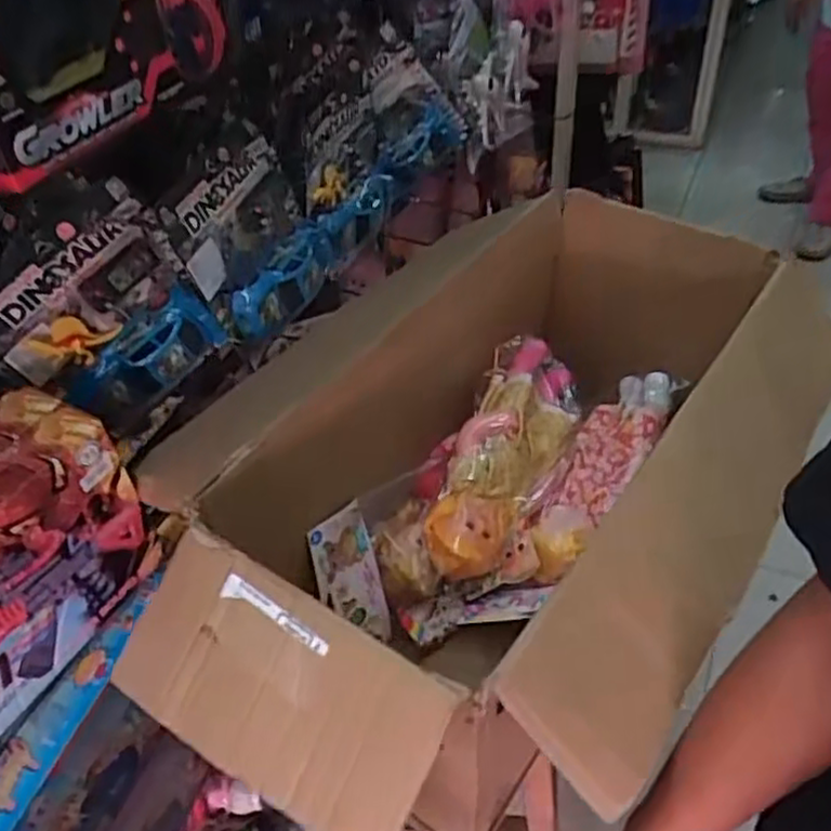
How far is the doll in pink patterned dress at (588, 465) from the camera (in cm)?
94.5
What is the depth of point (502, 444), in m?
0.876
